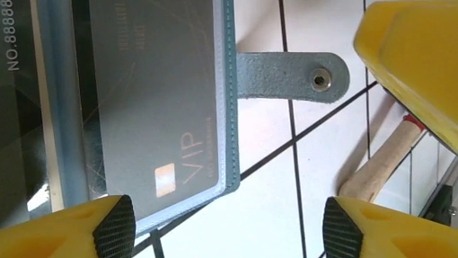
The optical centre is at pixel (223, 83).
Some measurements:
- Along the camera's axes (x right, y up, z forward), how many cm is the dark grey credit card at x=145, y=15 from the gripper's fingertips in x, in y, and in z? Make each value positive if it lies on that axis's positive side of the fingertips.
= (-2.7, 5.6, 2.2)
